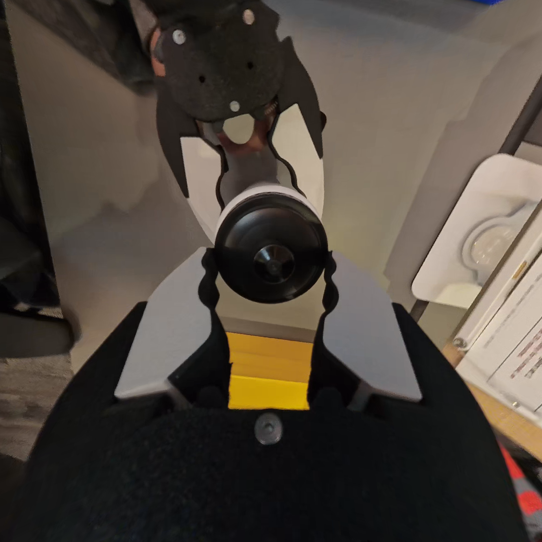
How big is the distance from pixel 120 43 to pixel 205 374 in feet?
1.01

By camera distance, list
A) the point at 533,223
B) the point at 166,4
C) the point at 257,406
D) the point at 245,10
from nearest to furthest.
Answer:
the point at 166,4
the point at 245,10
the point at 533,223
the point at 257,406

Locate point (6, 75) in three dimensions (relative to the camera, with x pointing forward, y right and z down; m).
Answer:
(0.256, -0.298, -0.220)

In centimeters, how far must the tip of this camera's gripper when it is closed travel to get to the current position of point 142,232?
25.7

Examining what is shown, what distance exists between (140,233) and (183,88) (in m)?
0.23

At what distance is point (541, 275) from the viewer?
21.7 cm

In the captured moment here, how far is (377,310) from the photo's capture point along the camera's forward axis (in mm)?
85

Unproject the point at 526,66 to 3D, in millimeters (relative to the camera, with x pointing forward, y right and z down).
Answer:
(264, 297, -237)

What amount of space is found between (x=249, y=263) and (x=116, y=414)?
0.276ft

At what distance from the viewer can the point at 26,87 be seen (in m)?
0.25

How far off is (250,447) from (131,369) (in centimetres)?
4.0

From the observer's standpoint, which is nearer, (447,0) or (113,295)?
(447,0)

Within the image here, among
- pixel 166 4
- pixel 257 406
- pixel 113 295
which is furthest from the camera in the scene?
pixel 257 406

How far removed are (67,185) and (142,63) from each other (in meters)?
0.17

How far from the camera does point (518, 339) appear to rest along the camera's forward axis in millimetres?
235

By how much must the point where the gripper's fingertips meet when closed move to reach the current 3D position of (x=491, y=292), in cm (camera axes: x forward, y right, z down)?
(9.1, 22.8, 3.3)

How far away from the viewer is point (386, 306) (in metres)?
0.09

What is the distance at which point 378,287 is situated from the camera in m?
0.10

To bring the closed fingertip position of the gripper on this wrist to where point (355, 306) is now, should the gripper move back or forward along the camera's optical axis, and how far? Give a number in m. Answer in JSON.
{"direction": "back", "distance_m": 0.056}

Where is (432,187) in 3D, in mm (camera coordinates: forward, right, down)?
(316, 225, -116)

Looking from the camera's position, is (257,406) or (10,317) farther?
(257,406)

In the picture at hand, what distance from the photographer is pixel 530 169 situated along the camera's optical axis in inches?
12.15

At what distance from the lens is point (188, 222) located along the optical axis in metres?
0.32

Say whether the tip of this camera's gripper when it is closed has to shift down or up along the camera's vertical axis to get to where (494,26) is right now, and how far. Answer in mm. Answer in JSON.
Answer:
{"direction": "up", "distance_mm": 256}

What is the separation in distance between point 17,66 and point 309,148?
0.33 meters

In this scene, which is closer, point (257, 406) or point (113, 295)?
point (113, 295)

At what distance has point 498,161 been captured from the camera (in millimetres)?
302
